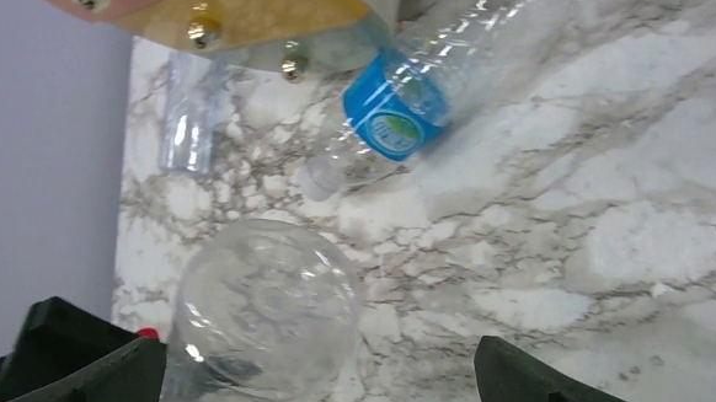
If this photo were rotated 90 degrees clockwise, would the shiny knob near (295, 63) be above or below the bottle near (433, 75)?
above
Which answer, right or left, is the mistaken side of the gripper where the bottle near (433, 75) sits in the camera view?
left
